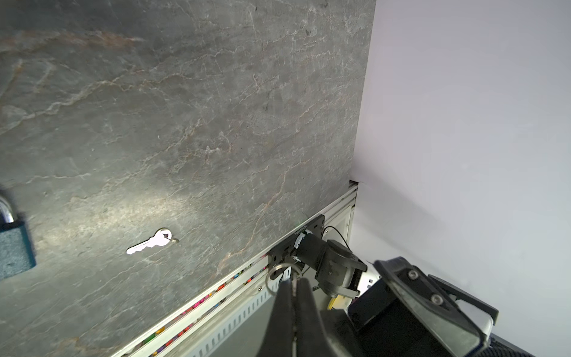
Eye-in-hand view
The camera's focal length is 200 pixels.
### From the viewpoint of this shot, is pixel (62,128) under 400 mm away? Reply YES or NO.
YES

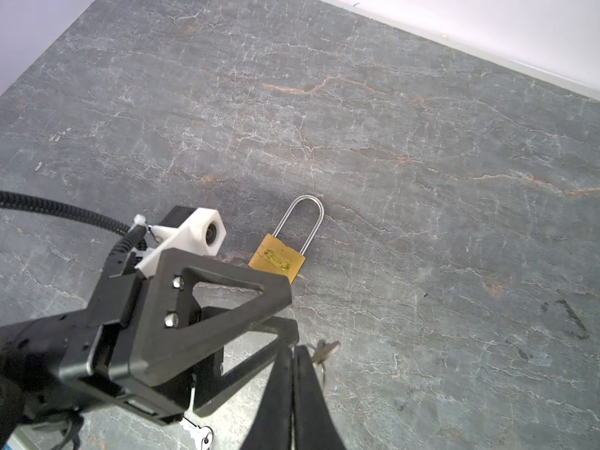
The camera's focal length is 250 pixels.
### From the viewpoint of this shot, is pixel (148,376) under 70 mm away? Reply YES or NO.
NO

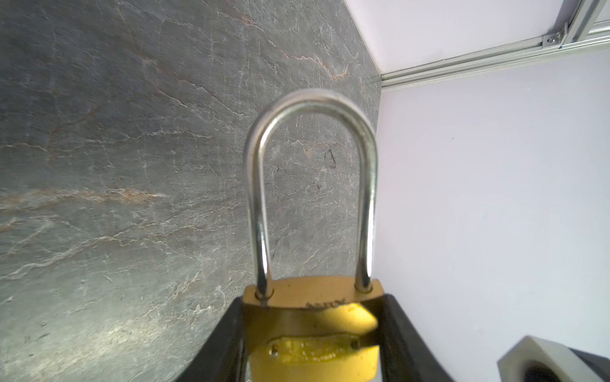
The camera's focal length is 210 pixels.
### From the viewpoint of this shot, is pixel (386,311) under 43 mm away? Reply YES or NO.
NO

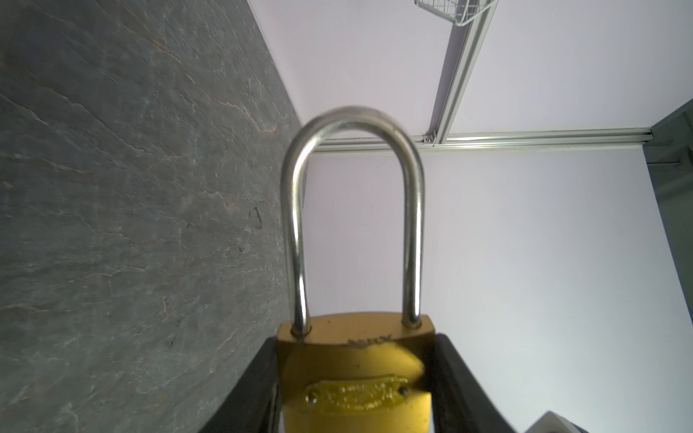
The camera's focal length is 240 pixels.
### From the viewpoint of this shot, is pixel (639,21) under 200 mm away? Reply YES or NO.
NO

